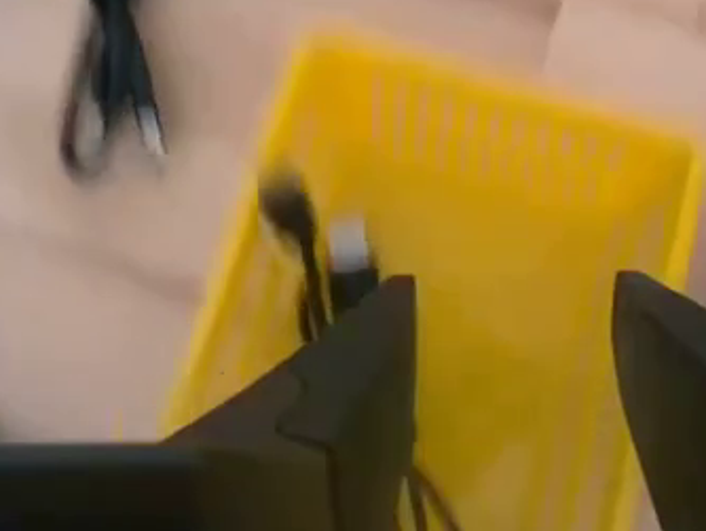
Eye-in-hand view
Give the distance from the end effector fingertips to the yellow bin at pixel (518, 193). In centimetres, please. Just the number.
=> 12.4
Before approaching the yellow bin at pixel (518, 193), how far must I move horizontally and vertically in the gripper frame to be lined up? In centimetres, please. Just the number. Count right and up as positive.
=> [1.1, -2.9]
